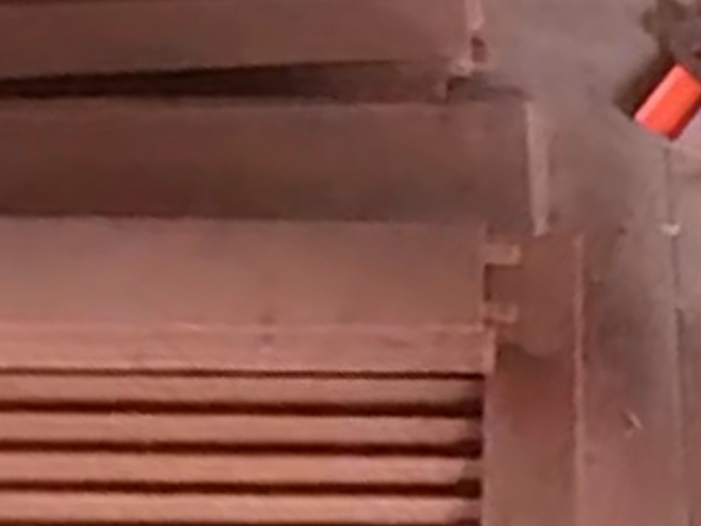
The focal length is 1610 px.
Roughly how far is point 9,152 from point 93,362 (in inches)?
7.27

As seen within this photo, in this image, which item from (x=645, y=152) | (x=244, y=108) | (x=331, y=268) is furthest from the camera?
(x=645, y=152)

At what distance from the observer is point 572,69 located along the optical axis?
1299 millimetres

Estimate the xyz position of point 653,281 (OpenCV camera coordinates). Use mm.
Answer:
(236, 14, 1239)

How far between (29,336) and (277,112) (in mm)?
236

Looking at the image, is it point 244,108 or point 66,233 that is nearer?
point 66,233

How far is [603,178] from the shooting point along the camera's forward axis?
49.90 inches

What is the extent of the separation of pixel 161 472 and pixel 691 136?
51.5 cm

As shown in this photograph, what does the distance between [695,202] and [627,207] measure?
0.054 meters

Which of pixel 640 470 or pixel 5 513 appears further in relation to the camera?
pixel 640 470

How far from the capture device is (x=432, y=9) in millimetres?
1297

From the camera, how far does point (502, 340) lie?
1.023 metres

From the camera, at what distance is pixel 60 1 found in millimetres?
1321

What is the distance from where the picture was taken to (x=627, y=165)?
1.270 meters

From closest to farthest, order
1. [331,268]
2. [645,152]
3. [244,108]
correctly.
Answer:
1. [331,268]
2. [244,108]
3. [645,152]

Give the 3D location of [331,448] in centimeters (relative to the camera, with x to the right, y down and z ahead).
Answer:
(-1.2, 11.8, 102.9)

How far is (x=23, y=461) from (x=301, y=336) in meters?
0.196

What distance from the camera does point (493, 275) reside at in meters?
1.032

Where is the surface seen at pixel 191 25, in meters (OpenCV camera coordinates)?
(-0.124, -0.188, 1.302)

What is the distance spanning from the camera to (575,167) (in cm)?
127.3

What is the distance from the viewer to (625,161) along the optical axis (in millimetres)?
1271

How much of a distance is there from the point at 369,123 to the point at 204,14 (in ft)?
0.763
